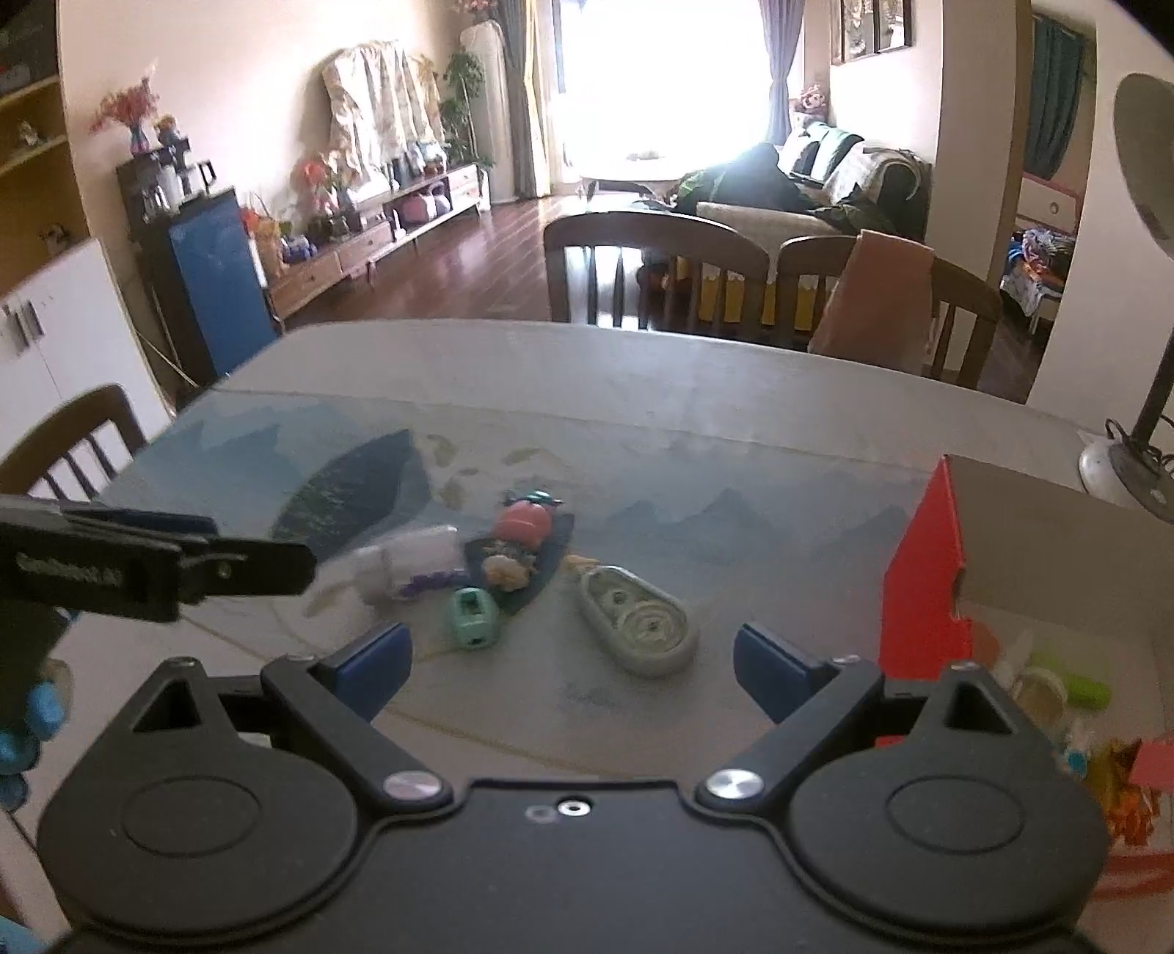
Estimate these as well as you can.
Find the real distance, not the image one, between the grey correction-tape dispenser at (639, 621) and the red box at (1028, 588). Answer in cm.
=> 26.5 centimeters
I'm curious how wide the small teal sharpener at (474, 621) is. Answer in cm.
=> 2.9 centimeters
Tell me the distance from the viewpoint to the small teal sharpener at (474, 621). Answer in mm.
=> 301 millimeters
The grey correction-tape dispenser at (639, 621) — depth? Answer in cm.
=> 29.8 centimeters
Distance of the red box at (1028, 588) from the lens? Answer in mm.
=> 268 millimeters
